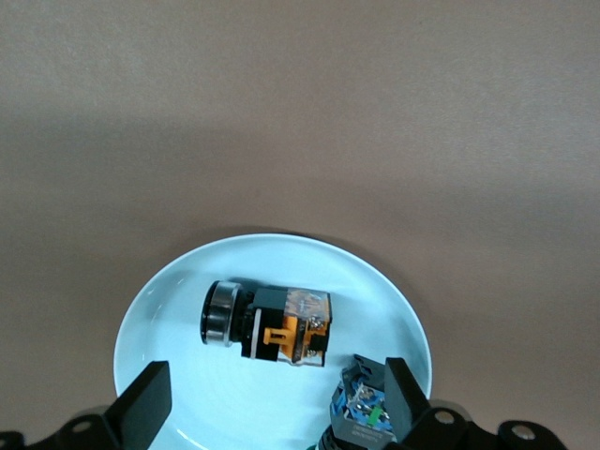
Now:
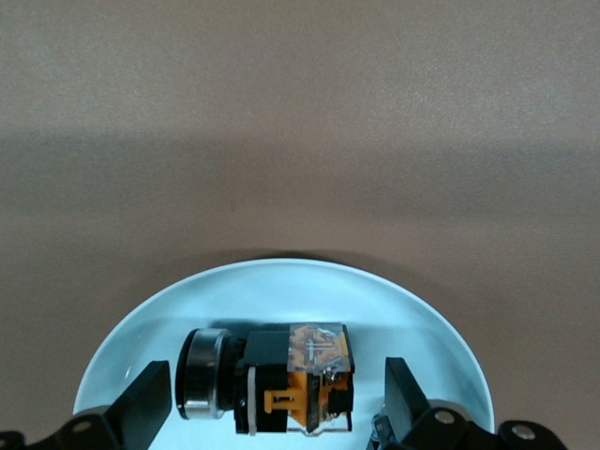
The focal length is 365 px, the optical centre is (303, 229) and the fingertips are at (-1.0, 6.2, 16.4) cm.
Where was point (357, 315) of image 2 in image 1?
[340, 287]
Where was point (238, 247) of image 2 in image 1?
[257, 223]
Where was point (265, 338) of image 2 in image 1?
[269, 294]
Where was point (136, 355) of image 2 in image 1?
[168, 297]
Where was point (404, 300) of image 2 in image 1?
[377, 281]
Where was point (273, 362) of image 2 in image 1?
[274, 307]
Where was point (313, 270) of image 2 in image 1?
[311, 248]
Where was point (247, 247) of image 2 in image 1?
[264, 225]
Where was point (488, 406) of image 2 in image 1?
[429, 371]
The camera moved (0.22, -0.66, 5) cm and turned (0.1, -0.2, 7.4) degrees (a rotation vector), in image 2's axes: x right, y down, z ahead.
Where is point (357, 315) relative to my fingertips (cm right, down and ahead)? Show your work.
Match in image 1: (340, 287)
Lens distortion: small
With the camera's turn undone = (340, 287) rotated by (-0.1, 0.2, -7.4) degrees = (349, 282)
Parallax in y = 282 - 315 = -33 px
Pixels from centre = 282 - 229 = 53 px
Depth = (focal length * move down - pixels from centre * move ahead) / parallax = (365 * (-0.66) - 53 * 5) / (-33) = (-240.9 - 265) / (-33) = -505.9 / (-33) = 15.3 cm
Right of the camera = (x - centre x) * depth / focal length = (357 - 303) * 15.3 / 365 = 2.3 cm
Down from the camera = (y - centre y) * depth / focal length = (315 - 229) * 15.3 / 365 = 3.6 cm
Offset = (right, down, depth) - fingertips = (2.3, 3.6, 15.3) - (-1.0, 6.2, 16.4) = (3.3, -2.6, -1.1) cm
Is that point where the fingertips would close? no
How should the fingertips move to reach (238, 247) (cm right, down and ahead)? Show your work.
Match in image 1: (257, 223)
Lens distortion: small
With the camera's turn undone = (257, 223) rotated by (-0.1, 0.2, -7.4) degrees = (258, 230)
Parallax in x = 258 - 238 = 20 px
Pixels from centre = 258 - 303 = -45 px
Depth = (focal length * move right - pixels from centre * move ahead) / parallax = (365 * 0.22 - (-45) * 5) / 20 = (80.3 - (-225)) / 20 = 305.3 / 20 = 15.3 cm
Right of the camera = (x - centre x) * depth / focal length = (238 - 303) * 15.3 / 365 = -2.7 cm
Down from the camera = (y - centre y) * depth / focal length = (247 - 229) * 15.3 / 365 = 0.8 cm
Offset = (right, down, depth) - fingertips = (-2.7, 0.8, 15.3) - (-1.0, 6.2, 16.4) = (-1.7, -5.4, -1.1) cm
Is that point where the fingertips would close? no
